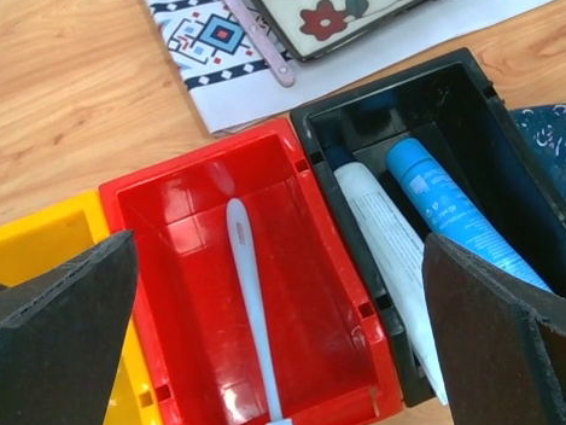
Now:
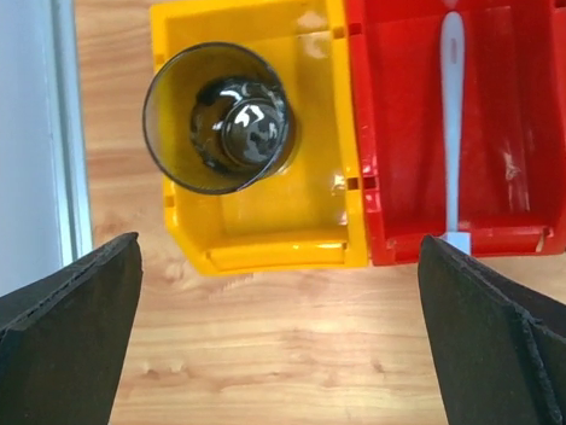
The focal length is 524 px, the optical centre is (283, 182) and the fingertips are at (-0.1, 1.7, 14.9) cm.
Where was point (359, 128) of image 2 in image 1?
[141, 334]
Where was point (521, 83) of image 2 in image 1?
[312, 247]
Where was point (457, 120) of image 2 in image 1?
[258, 299]
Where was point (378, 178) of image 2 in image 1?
[171, 385]
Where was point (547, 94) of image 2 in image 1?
[323, 251]
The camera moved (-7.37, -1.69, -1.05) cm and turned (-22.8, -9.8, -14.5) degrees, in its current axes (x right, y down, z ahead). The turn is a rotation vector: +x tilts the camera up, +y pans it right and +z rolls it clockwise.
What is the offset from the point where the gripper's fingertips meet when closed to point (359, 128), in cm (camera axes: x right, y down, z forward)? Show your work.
In image 1: (141, 334)
Lens distortion: small
Without the rotation = (141, 334) rotated by (22.8, 9.8, 14.5) degrees = (230, 94)
Disparity in x = 230 − 359 = -129 px
Pixels from centre = 230 − 283 = -53 px
Depth = (focal length × move right − pixels from centre × move ahead) ÷ disparity = (524 × (-7.37) − (-53) × (-1.05)) ÷ (-129) = (-3861.88 − 55.65) ÷ (-129) = -3917.53 ÷ (-129) = 30.4 cm
Right of the camera = (x − centre x) × depth ÷ focal length = (359 − 283) × 30.4 ÷ 524 = 4.4 cm
Down from the camera = (y − centre y) × depth ÷ focal length = (128 − 182) × 30.4 ÷ 524 = -3.1 cm
From the fingertips = (right, down, depth) − fingertips = (4.4, -3.1, 30.4) − (-0.1, 1.7, 14.9) = (4.5, -4.8, 15.5) cm
Would closing now pinch that exact spot? no
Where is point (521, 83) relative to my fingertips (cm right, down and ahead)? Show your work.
In image 1: (312, 247)
Lens distortion: small
Without the rotation = (312, 247) rotated by (22.8, 9.8, 14.5) degrees = (415, 53)
Disparity in x = 415 − 521 = -106 px
Pixels from centre = 415 − 283 = 132 px
Depth = (focal length × move right − pixels from centre × move ahead) ÷ disparity = (524 × (-7.37) − 132 × (-1.05)) ÷ (-106) = (-3861.88 − (-138.6)) ÷ (-106) = -3723.28 ÷ (-106) = 35.1 cm
Right of the camera ≈ 16.1 cm
Down from the camera ≈ -6.6 cm
From the fingertips = (right, down, depth) − fingertips = (16.1, -6.6, 35.1) − (-0.1, 1.7, 14.9) = (16.2, -8.3, 20.2) cm
Would closing now pinch that exact spot? no
